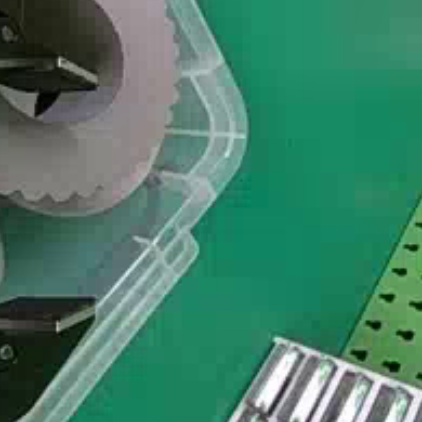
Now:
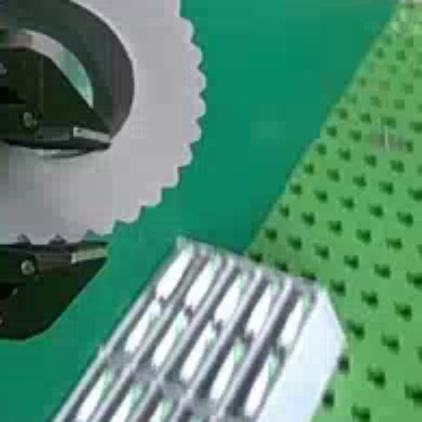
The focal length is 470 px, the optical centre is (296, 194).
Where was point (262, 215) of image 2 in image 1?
[362, 302]
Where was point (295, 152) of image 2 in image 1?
[392, 227]
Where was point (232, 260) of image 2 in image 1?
[342, 366]
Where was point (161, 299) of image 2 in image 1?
[261, 415]
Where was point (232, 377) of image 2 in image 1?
out of view
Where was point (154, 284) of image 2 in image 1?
[252, 396]
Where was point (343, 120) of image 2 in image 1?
out of view
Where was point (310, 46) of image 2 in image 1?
[406, 113]
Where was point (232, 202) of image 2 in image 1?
[333, 289]
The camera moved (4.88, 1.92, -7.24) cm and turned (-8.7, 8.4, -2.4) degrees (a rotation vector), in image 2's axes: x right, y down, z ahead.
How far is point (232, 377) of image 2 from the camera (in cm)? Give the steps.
In image 1: out of view, so can't triangulate
Depth by eye ≈ 48.3 cm
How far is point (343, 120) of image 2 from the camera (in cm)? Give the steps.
In image 1: out of view, so can't triangulate
Depth by eye ≈ 91.1 cm
